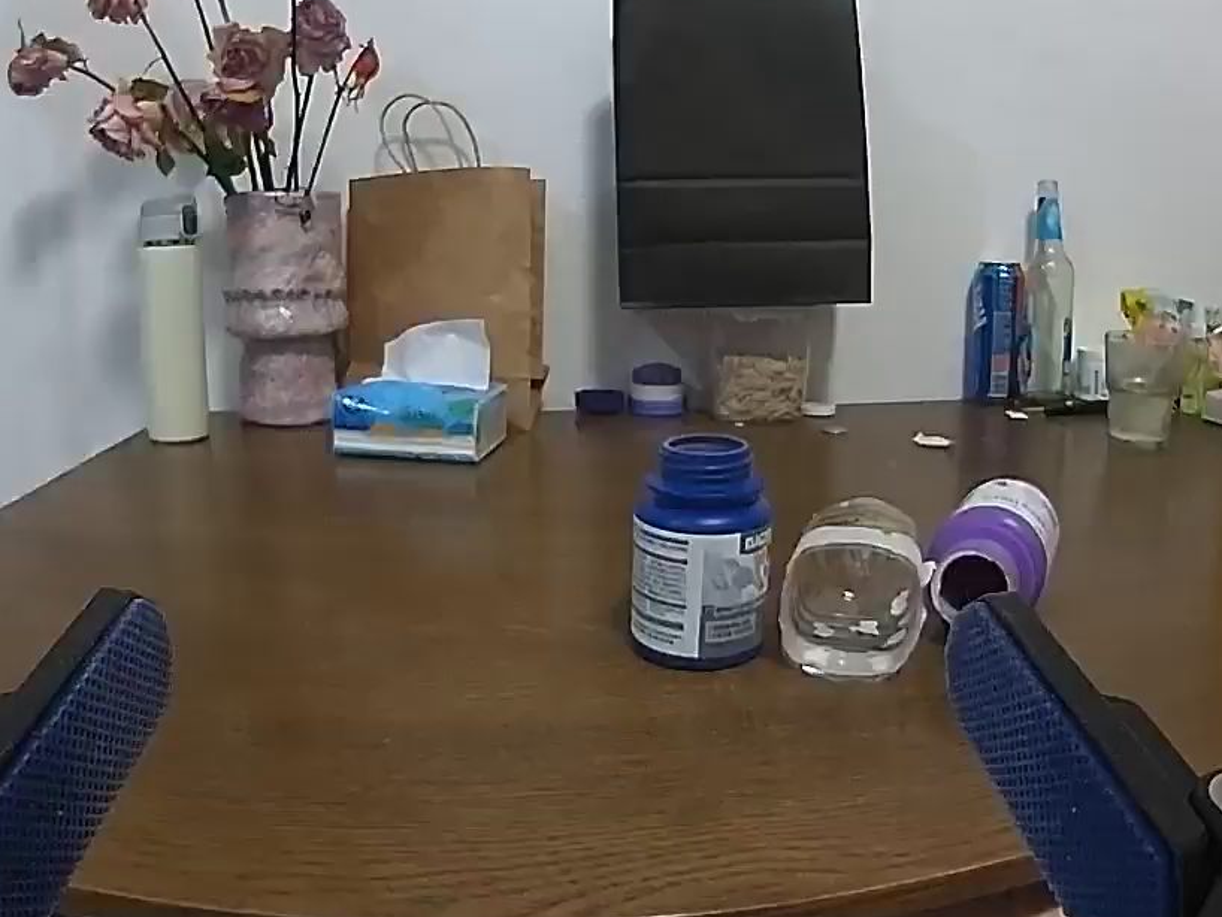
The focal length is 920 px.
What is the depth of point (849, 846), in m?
0.26
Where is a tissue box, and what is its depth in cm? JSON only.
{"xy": [383, 412], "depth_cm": 77.3}
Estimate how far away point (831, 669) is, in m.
0.38
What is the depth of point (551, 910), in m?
0.23
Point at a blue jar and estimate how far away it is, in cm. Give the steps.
Position in the image: (698, 535)
Edges: (632, 548), (768, 555)
Size in pixels = √((768 − 632)² + (555 − 548)²) = 136 px
Physical size ≈ 5.9 cm
Depth = focal length × physical size / size in pixels = 920 × 5.9 / 136 = 39.9 cm
